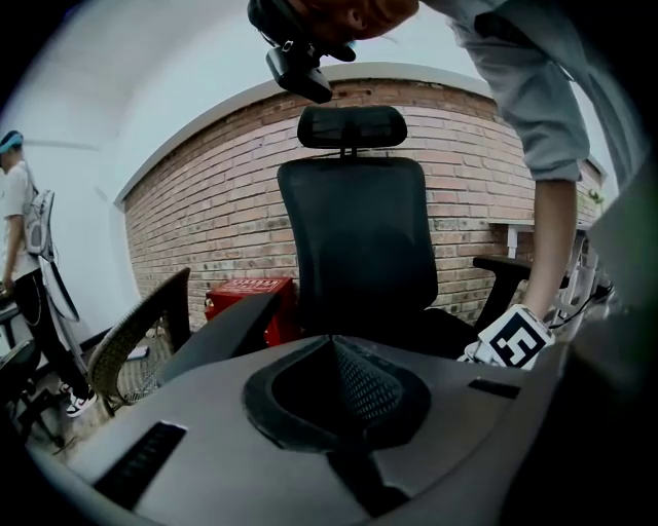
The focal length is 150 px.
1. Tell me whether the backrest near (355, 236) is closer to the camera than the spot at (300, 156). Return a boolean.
true
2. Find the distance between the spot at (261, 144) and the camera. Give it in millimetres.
about 712 mm
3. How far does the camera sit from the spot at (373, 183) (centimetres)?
about 51.5 cm
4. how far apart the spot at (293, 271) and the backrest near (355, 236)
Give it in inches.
about 16.3 in
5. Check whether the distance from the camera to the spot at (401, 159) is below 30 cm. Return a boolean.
false
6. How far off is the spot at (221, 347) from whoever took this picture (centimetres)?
about 14.6 cm
